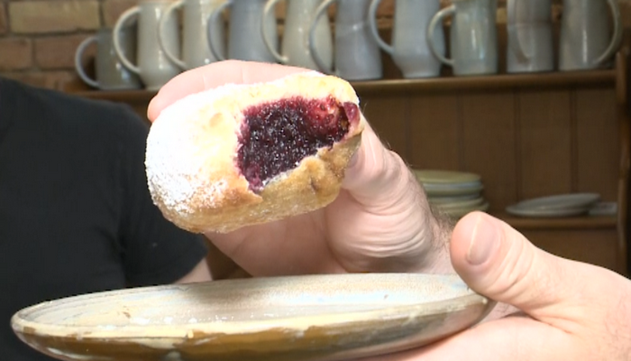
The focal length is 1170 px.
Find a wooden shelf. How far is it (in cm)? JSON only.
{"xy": [425, 83], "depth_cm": 205.5}
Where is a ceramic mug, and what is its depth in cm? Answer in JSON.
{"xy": [108, 61], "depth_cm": 221.0}
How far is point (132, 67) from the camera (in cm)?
215.6
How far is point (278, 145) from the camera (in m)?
1.092
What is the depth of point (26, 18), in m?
2.373
